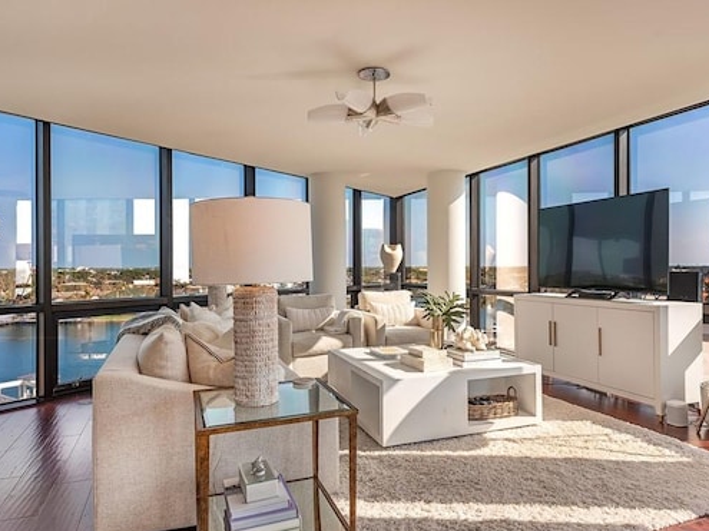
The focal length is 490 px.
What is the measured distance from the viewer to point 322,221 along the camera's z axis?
6.56 m

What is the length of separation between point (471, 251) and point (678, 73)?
154 inches

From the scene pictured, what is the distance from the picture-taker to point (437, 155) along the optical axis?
5535 millimetres

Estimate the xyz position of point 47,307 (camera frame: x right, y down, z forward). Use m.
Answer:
(-2.66, 0.36, 4.38)

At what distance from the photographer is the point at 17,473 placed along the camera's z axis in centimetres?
277

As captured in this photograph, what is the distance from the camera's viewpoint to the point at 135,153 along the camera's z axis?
513 cm

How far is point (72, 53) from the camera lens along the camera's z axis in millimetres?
2881

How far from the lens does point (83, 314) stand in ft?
15.3

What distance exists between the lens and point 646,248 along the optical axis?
3.77m

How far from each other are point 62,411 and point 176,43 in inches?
117

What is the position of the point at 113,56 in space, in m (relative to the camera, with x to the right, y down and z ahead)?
(-1.39, -1.21, 2.92)

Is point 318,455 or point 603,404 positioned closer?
point 318,455

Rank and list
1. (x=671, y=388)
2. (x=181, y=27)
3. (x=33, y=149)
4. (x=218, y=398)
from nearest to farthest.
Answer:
(x=218, y=398)
(x=181, y=27)
(x=671, y=388)
(x=33, y=149)

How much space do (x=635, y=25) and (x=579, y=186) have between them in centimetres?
277

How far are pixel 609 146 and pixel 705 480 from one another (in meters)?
3.24

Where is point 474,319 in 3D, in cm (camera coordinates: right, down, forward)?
(166, 75, 668)

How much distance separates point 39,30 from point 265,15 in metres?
1.19

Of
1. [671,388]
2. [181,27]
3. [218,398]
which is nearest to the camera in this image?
[218,398]

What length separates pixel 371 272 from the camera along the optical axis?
7494 millimetres

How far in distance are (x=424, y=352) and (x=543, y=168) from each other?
129 inches

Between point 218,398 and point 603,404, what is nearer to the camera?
point 218,398

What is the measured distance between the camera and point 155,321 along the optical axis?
3279 millimetres

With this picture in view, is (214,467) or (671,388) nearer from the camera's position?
(214,467)
